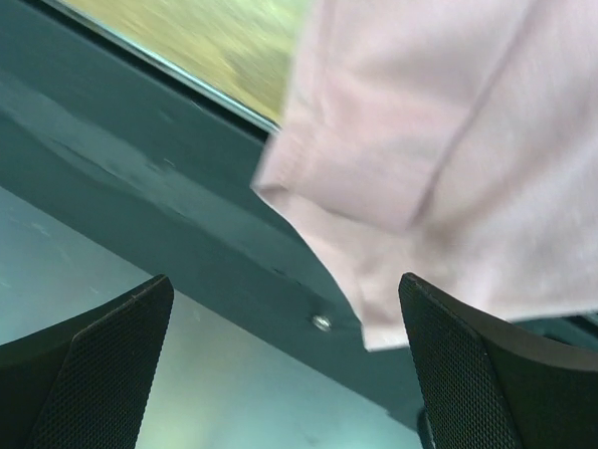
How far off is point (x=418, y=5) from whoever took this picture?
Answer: 12.3 centimetres
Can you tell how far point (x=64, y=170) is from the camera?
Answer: 22.3 centimetres
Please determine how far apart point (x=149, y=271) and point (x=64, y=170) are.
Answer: 7.6 centimetres
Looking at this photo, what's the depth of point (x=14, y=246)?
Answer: 28.9 centimetres
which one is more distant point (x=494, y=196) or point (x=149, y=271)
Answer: Point (x=149, y=271)
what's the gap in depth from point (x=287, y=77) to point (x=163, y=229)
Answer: 7.1 centimetres
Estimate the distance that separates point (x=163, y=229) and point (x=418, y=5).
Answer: 16.7 centimetres
